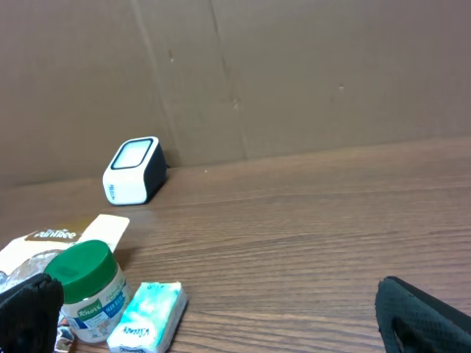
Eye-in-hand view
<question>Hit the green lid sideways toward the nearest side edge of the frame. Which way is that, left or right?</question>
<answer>Left</answer>
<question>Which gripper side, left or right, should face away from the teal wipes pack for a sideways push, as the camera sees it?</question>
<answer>Right</answer>
